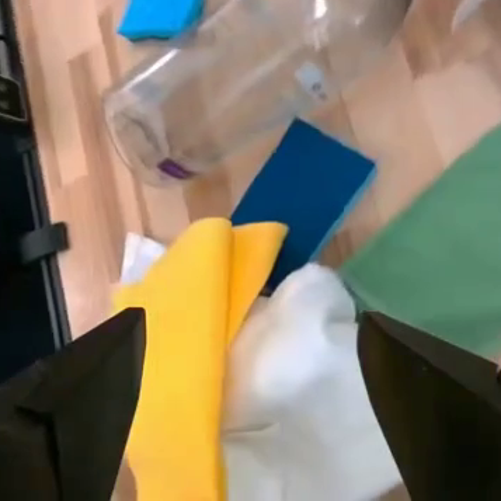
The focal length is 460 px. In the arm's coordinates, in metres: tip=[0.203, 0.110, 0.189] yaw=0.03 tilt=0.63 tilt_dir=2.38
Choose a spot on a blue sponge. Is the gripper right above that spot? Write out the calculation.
Blue sponge: pixel (313, 178)
Spot straight below the gripper: (374, 301)
Gap right in the picture ≈ -0.034 m
Gap up in the picture ≈ 0.080 m
Picture right, in the arm's axes = (cos(yaw), sin(yaw)) = (cos(0.03), sin(0.03)) = (1.000, 0.030)
Picture up, in the arm's axes = (-sin(yaw), cos(yaw)) = (-0.030, 1.000)
Move = gap right * picture right + gap up * picture up = -0.034 * (1.000, 0.030) + 0.080 * (-0.030, 1.000) = (-0.036, 0.079) m
New position = tip + move = (0.203, 0.110) + (-0.036, 0.079) = (0.167, 0.189) m
Length of the move = sqrt((-0.036)^2 + 0.079^2) = 0.087 m
Lined up (within 0.02 m)? 0.087 >= 0.02, so no
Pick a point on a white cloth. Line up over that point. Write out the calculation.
White cloth: pixel (308, 452)
Spot straight below the gripper: (374, 301)
Gap right in the picture ≈ -0.032 m
Gap up in the picture ≈ -0.084 m
Picture right, in the arm's axes = (cos(yaw), sin(yaw)) = (cos(0.03), sin(0.03)) = (1.000, 0.030)
Picture up, in the arm's axes = (-sin(yaw), cos(yaw)) = (-0.030, 1.000)
Move = gap right * picture right + gap up * picture up = -0.032 * (1.000, 0.030) + (-0.084) * (-0.030, 1.000) = (-0.029, -0.085) m
New position = tip + move = (0.203, 0.110) + (-0.029, -0.085) = (0.174, 0.025) m
Length of the move = sqrt((-0.029)^2 + (-0.085)^2) = 0.090 m
Lined up to begin with (within 0.02 m)? 0.090 >= 0.02, so no
